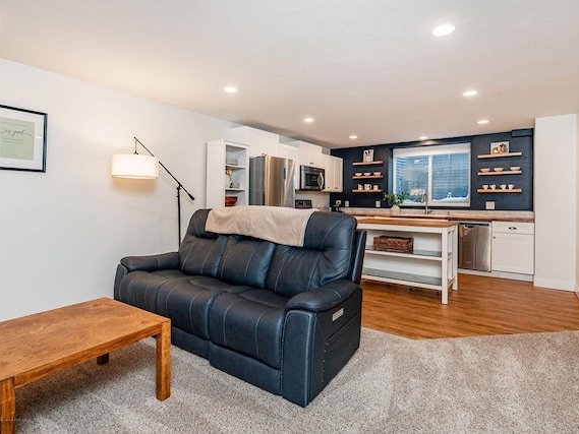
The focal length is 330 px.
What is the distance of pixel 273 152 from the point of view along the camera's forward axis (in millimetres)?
5131

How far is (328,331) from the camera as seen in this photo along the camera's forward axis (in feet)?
6.34

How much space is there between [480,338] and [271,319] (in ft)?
6.44

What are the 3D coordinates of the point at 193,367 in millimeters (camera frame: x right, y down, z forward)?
(-647, 1020, 2247)

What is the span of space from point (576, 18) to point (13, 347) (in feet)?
12.0

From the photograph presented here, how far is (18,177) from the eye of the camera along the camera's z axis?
2.86 meters

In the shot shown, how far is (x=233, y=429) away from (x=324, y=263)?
3.82ft

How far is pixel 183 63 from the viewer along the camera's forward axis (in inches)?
111

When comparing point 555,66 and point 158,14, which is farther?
point 555,66

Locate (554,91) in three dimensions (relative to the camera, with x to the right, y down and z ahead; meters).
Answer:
(2.75, -1.30, 3.42)

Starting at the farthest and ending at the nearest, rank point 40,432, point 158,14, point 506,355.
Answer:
point 506,355 > point 158,14 > point 40,432

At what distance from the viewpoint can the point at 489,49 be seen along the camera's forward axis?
8.16ft

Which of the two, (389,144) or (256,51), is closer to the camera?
(256,51)

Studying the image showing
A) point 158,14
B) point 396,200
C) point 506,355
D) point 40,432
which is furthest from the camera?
point 396,200

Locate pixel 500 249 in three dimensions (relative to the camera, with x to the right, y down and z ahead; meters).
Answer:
(3.25, 0.50, 5.09)

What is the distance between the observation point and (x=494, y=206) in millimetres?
5594

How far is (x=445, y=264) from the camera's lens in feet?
12.1

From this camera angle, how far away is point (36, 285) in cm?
298

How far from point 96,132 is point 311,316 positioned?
2981 millimetres

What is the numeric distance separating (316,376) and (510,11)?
245cm

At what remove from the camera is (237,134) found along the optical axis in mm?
4764

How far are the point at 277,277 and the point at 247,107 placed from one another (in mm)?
2435

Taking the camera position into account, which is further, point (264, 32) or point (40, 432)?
point (264, 32)
